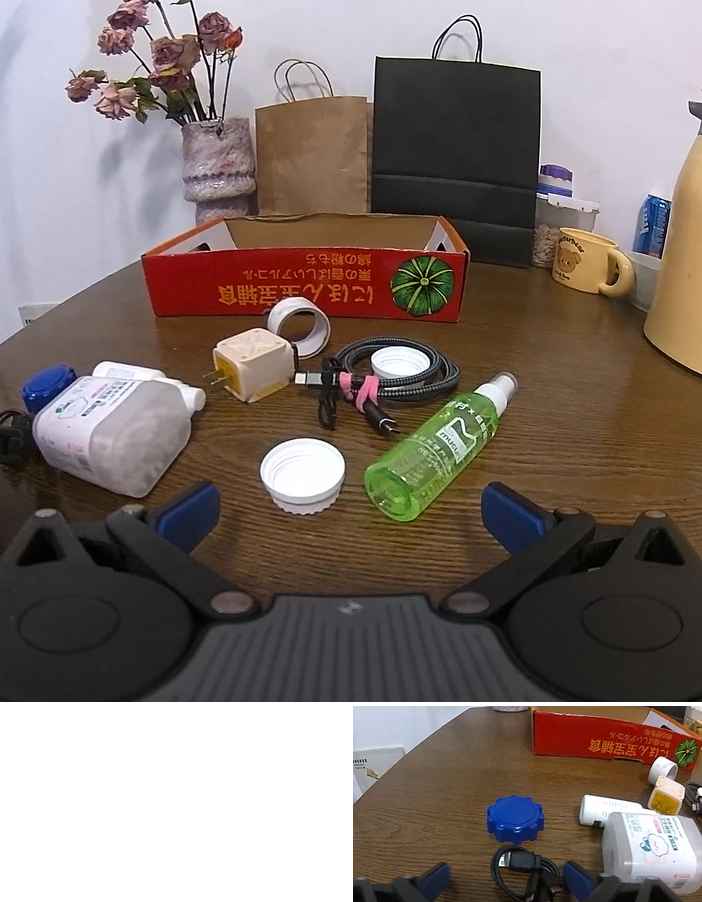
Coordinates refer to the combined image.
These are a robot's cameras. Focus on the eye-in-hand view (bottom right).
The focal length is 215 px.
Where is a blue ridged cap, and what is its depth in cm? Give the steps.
Location: (514, 818)
Endpoints: (486, 818), (544, 820)
Size in pixels = sqrt((544 - 486)^2 + (820 - 818)^2) = 58 px
Actual size ≈ 5.0 cm
Depth = focal length * actual size / size in pixels = 215 * 5.0 / 58 = 18.5 cm
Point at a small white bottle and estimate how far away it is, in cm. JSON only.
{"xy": [603, 811], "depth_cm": 17.6}
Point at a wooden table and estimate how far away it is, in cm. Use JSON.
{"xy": [428, 798], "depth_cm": 24.2}
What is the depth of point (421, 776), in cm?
28.5
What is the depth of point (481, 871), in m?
0.162
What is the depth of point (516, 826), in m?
0.174
